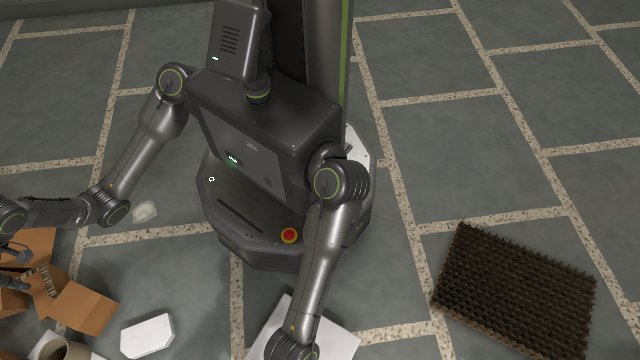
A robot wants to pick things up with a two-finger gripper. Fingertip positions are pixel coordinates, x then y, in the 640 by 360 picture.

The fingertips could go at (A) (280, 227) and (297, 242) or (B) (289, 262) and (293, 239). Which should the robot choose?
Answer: A

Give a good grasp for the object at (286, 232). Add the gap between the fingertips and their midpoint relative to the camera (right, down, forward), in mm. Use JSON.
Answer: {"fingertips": [[277, 235], [299, 234]], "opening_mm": 61, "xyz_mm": [-90, 158, 1054]}

